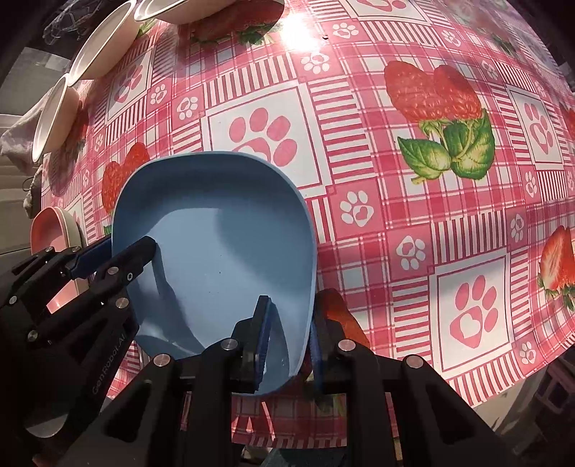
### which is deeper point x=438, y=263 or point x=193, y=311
point x=193, y=311

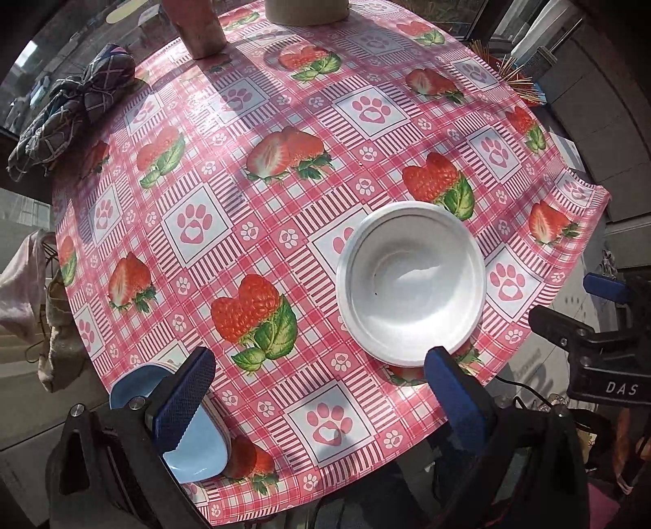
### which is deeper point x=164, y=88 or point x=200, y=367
point x=164, y=88

